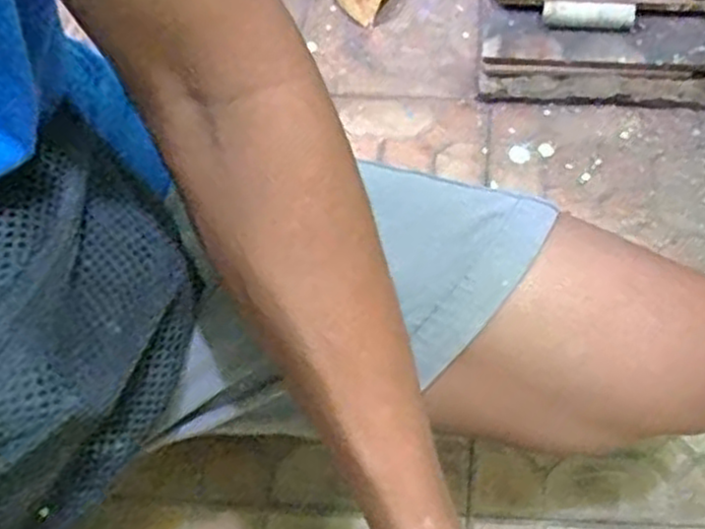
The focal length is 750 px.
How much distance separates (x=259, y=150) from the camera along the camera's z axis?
261 millimetres

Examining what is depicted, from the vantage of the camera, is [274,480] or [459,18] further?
[459,18]

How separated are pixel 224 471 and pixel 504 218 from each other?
0.312m

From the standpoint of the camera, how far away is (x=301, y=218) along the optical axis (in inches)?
10.47

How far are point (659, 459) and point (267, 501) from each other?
0.954 ft

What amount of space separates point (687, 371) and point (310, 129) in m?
0.226

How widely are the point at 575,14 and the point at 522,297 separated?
0.429 meters

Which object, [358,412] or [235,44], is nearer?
[235,44]

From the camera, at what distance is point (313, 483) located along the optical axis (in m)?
0.550

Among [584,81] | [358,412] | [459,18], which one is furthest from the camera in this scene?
[459,18]

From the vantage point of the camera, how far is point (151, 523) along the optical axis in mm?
567

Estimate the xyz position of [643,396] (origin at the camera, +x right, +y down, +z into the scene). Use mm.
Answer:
(148, 67, 358)

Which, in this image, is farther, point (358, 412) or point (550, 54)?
point (550, 54)

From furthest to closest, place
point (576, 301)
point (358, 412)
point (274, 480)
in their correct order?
point (274, 480) → point (576, 301) → point (358, 412)

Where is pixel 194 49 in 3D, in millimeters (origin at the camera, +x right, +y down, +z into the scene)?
(-46, -66, 248)

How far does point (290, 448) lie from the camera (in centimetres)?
55.9

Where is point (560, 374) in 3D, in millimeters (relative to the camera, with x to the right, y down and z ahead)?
(106, 56, 362)

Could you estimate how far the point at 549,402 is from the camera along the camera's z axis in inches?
14.50

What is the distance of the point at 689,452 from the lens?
0.514 meters

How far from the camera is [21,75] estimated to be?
0.252 m

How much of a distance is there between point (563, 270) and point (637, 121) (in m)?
0.385

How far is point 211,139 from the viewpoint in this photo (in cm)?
26.7
